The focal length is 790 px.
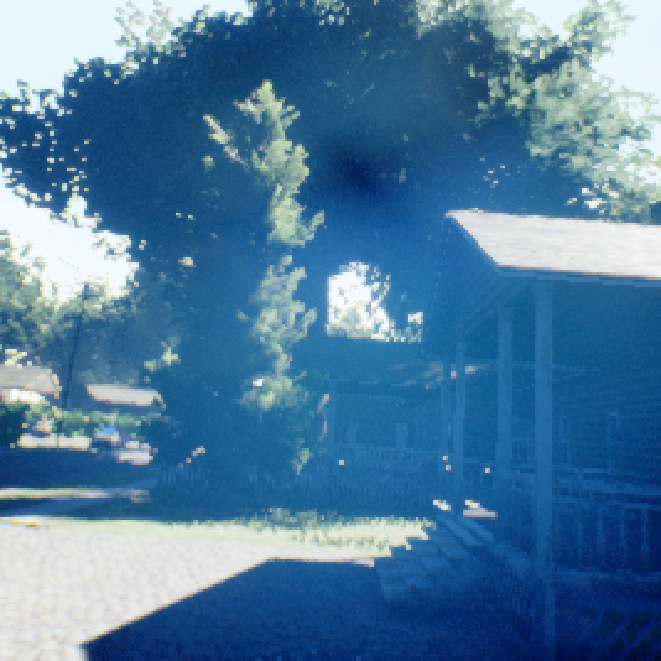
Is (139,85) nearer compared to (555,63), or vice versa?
(139,85)

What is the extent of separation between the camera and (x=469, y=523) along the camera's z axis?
14746 mm

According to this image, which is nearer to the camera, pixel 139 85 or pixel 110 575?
pixel 110 575

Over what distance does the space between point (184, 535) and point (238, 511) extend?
650cm

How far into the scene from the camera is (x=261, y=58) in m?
41.7

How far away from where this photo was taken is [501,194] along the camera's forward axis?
49.0 metres

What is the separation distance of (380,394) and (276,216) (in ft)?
56.0

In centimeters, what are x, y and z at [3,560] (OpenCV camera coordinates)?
(-533, 358, 1421)

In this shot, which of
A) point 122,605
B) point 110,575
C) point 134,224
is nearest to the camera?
point 122,605

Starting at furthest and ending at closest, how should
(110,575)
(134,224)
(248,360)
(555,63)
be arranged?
(555,63) > (134,224) > (248,360) > (110,575)

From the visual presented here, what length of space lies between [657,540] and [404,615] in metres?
5.61

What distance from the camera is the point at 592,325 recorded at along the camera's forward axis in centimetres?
1379

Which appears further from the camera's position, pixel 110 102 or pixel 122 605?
pixel 110 102

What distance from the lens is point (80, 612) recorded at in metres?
11.0

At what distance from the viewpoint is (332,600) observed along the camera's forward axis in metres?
13.0

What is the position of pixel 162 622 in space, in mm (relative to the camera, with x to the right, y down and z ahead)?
(-2056, 3458, 10811)

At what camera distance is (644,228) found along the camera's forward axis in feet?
48.9

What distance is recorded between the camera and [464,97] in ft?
166

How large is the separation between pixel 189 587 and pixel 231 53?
1362 inches

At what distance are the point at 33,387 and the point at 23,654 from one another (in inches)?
3077

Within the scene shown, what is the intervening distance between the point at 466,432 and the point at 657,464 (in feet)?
42.1

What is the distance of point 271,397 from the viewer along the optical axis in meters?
24.5

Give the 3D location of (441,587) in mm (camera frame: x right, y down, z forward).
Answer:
(1664, 3610, 12558)
